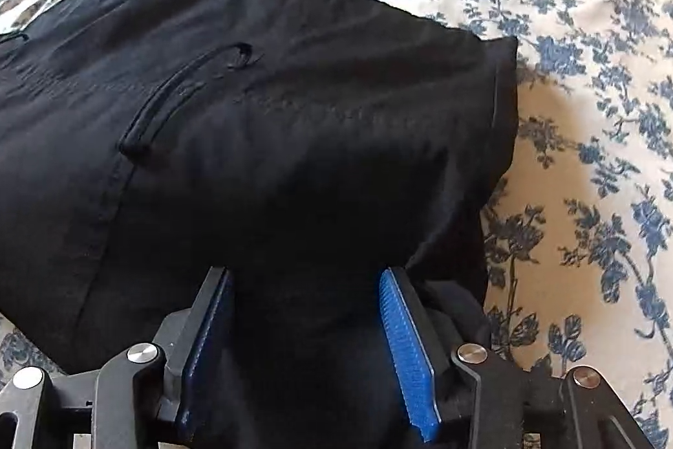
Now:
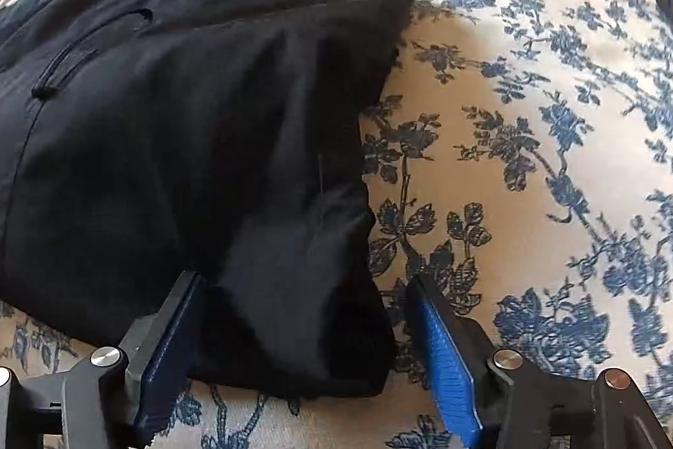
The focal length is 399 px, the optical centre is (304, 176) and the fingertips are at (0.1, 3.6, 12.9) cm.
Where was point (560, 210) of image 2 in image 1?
[645, 325]
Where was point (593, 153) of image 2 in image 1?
out of view
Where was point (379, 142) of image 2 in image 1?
[488, 237]
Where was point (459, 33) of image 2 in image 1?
[555, 105]
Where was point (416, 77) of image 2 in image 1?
[519, 157]
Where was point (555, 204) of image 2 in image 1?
[642, 317]
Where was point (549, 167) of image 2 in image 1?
[639, 274]
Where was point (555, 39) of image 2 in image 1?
[643, 120]
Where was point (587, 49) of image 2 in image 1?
[671, 134]
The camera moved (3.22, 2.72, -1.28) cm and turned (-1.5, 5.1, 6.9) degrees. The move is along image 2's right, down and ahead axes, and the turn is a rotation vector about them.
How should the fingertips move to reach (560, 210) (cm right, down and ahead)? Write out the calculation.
Match in image 1: (645, 325)
Lens distortion: too large to triangulate
Depth ≈ 13.6 cm
Right of the camera ≈ 10.3 cm
Down from the camera ≈ 1.4 cm
From the fingertips = (right, down, depth) − fingertips = (10.3, 1.4, 13.6) − (0.1, 3.6, 12.9) = (10.2, -2.2, 0.7) cm
If I closed now, would that point be between the fingertips? no
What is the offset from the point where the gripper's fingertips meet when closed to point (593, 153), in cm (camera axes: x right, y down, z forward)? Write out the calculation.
Match in image 1: out of view, so can't triangulate
Depth ≈ 15.7 cm
Right of the camera ≈ 14.2 cm
Down from the camera ≈ -1.1 cm
From the fingertips = (right, down, depth) − fingertips = (14.2, -1.1, 15.7) − (0.1, 3.6, 12.9) = (14.1, -4.7, 2.8) cm
If I closed now, would that point be between the fingertips? no
